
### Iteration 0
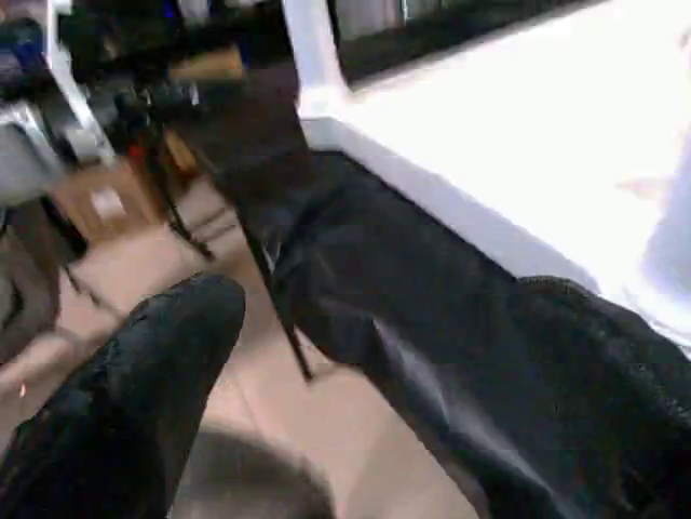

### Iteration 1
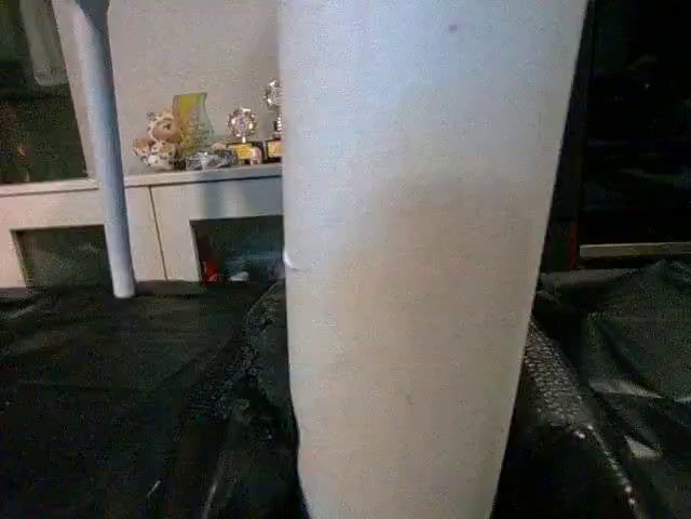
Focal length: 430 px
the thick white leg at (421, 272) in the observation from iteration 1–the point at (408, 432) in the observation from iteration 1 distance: 2.5 centimeters
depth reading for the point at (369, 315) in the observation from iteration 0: 20.5 centimeters
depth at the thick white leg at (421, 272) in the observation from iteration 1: 5.3 centimeters
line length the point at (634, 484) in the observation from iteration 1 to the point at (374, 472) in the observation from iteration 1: 3.6 centimeters
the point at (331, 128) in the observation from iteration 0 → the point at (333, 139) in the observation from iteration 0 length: 0.9 centimeters
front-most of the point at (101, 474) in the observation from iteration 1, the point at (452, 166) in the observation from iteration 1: the point at (452, 166) in the observation from iteration 1
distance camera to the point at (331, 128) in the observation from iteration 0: 37.8 centimeters
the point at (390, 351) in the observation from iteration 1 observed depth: 5.7 centimeters
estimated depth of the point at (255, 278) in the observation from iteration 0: 136.6 centimeters
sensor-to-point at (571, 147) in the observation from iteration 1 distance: 63.3 centimeters
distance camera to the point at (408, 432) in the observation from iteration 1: 6.1 centimeters
